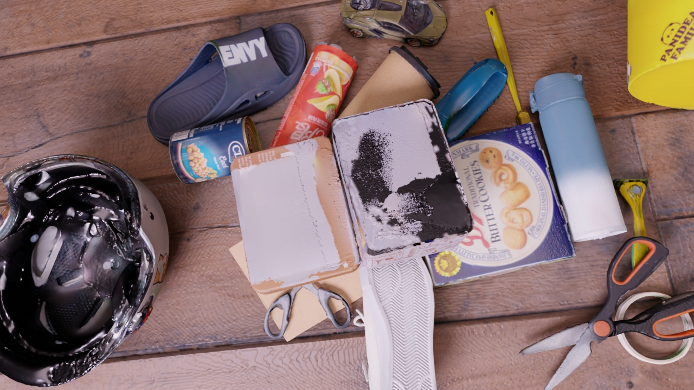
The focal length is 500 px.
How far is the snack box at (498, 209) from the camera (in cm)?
65.1
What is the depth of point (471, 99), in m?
0.64
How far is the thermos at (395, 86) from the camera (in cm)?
67.9
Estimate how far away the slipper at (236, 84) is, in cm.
71.6
